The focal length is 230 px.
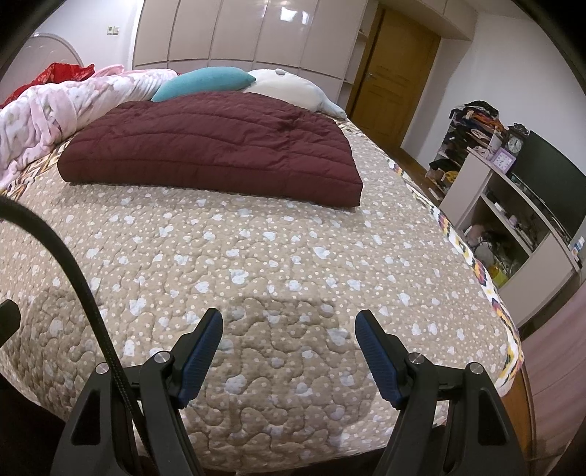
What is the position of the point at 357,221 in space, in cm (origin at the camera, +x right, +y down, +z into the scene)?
(9.5, -4.3, 30.2)

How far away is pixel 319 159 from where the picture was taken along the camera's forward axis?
0.952ft

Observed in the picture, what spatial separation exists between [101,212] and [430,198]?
7.756 ft

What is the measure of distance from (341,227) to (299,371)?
190 mm

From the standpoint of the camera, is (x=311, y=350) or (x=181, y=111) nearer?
(x=311, y=350)

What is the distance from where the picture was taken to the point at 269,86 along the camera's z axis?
734 mm

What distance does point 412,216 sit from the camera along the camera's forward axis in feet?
1.16

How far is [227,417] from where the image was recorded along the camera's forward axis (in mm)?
121

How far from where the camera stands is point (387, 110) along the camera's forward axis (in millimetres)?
2337

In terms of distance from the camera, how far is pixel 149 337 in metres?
0.14

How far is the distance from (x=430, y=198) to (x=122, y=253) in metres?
2.35

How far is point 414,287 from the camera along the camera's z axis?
0.774ft

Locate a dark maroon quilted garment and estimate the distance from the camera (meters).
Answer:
(216,147), 0.257 meters

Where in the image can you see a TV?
(549,183)

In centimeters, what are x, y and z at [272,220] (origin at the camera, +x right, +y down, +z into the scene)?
(-2.0, -3.8, 26.5)

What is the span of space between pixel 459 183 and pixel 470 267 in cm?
151.2

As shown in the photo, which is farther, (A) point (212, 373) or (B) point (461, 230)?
(B) point (461, 230)

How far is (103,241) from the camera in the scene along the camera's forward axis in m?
0.19

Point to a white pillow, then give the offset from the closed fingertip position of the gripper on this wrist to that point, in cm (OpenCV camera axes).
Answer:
(289, 90), offset (0.2, -70.6, 62.6)

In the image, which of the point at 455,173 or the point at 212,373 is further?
the point at 455,173

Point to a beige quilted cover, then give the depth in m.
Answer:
[278,256], 0.226 m

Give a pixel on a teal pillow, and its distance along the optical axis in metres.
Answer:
(201, 82), 0.645 metres
